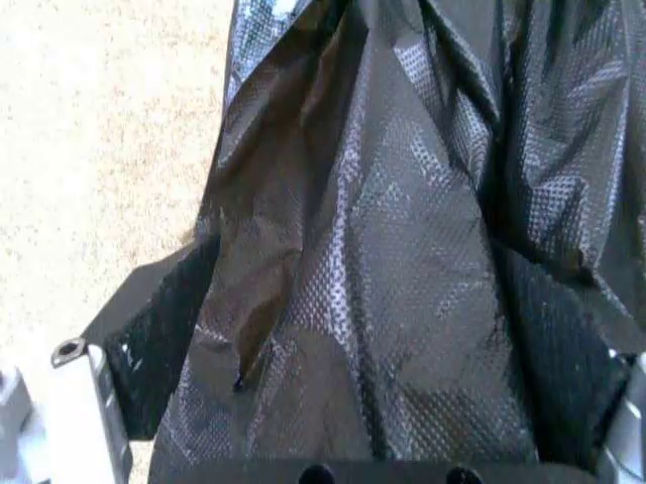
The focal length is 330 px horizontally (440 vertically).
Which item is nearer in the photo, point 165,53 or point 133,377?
point 133,377

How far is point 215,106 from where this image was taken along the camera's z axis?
357 mm

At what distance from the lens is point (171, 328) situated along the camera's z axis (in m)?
0.09

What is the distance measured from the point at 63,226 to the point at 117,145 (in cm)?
7.6

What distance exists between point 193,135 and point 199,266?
275mm

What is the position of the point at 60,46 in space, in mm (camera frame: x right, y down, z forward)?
(-266, -150, 327)

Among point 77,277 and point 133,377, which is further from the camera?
point 77,277

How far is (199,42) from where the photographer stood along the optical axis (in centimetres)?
36.3

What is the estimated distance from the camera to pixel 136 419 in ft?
0.26

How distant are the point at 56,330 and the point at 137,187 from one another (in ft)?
0.39

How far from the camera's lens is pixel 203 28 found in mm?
367

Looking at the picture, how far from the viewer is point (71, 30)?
0.33 m

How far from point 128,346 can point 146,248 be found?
0.27 metres

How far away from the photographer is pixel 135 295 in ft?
0.27

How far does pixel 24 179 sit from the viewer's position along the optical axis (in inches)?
11.83

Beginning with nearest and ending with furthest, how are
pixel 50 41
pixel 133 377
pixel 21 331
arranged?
pixel 133 377 → pixel 21 331 → pixel 50 41

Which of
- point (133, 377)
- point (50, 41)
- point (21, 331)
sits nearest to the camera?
point (133, 377)

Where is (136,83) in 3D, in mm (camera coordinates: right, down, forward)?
(-195, -127, 340)

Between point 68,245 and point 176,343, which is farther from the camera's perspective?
point 68,245

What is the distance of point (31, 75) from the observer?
1.039 ft

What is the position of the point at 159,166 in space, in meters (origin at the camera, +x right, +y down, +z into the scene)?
(-0.166, -0.059, 0.332)

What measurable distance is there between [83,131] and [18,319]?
141mm
